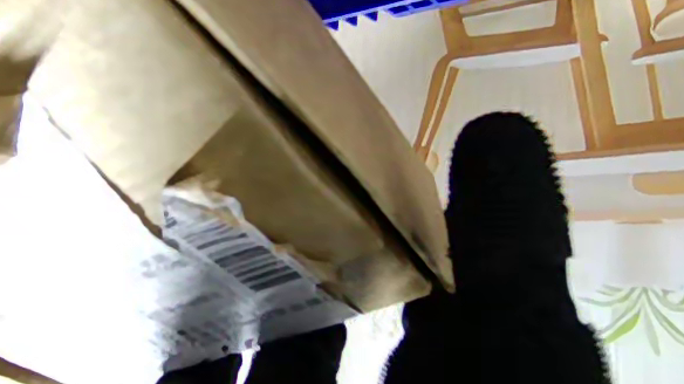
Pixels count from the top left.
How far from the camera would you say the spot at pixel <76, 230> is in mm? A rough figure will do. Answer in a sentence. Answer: Relative to the camera, the spot at pixel <76, 230> sits at a depth of 105 mm.
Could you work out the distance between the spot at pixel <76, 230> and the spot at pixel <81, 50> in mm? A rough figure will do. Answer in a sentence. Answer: The Euclidean distance from the spot at pixel <76, 230> to the spot at pixel <81, 50> measures 38 mm.
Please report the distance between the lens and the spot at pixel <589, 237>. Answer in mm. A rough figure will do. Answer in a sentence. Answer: Along the camera's viewing axis, the spot at pixel <589, 237> is 582 mm out.
